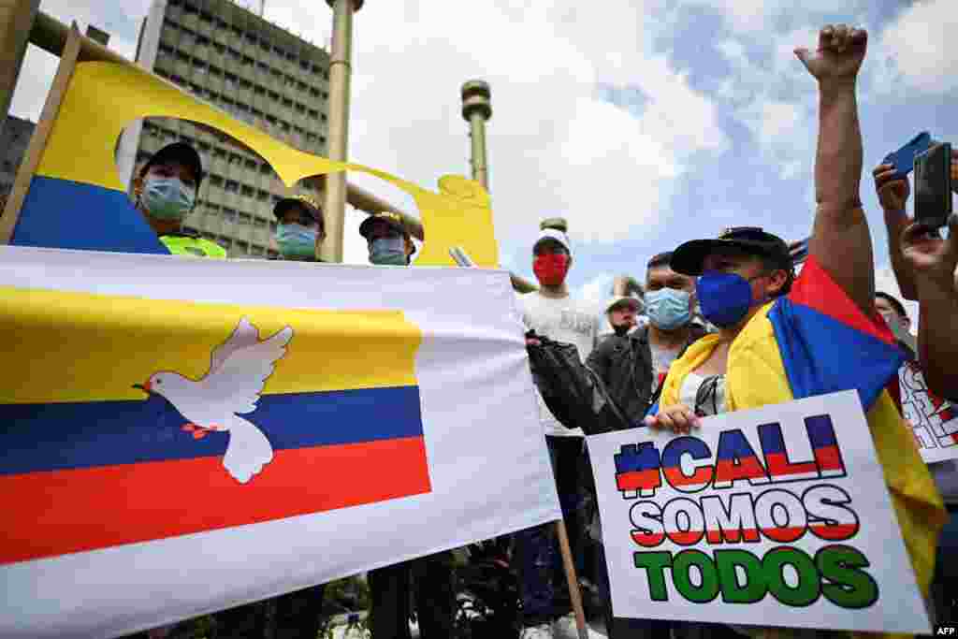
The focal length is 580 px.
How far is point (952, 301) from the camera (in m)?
1.086
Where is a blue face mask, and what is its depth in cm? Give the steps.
Pixel: (724, 297)
Edge pixels: (695, 285), (761, 303)
Size in pixels = √((761 − 695)² + (303 − 285)²) = 68 px
True size ≈ 14.0 cm
Distance from the camera = focal length × true size ÷ size in pixels = 580 × 14.0 ÷ 68 = 119.4 cm
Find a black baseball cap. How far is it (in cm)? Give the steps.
Pixel: (731, 239)
Edge pixels: (672, 254), (787, 244)
Size in pixels = √((787 − 672)² + (254 − 244)²) = 115 px
True size ≈ 24.1 cm
Distance from the camera = focal length × true size ÷ size in pixels = 580 × 24.1 ÷ 115 = 121.5 cm
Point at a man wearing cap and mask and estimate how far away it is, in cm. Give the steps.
Pixel: (173, 198)
Edge pixels: (161, 149), (188, 254)
Size in pixels = √((188 − 161)² + (254 − 149)²) = 108 px
True size ≈ 29.3 cm
Distance from the camera = focal length × true size ÷ size in pixels = 580 × 29.3 ÷ 108 = 157.4 cm
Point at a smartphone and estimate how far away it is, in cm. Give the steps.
Pixel: (933, 186)
Edge pixels: (931, 227), (936, 145)
Size in pixels = √((936 − 931)² + (227 − 145)²) = 82 px
True size ≈ 16.0 cm
Distance from the camera = focal length × true size ÷ size in pixels = 580 × 16.0 ÷ 82 = 113.2 cm
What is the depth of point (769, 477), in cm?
97.1
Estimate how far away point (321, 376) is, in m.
1.274
